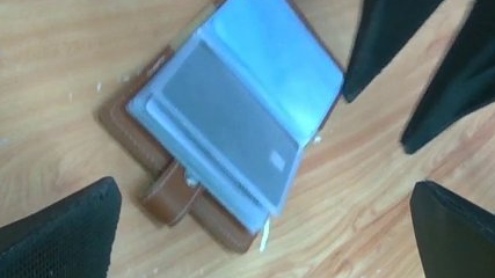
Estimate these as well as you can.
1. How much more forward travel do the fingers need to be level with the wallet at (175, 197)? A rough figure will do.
Approx. 0.04m.
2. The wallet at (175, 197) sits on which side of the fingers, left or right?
Left for the wallet at (175, 197).
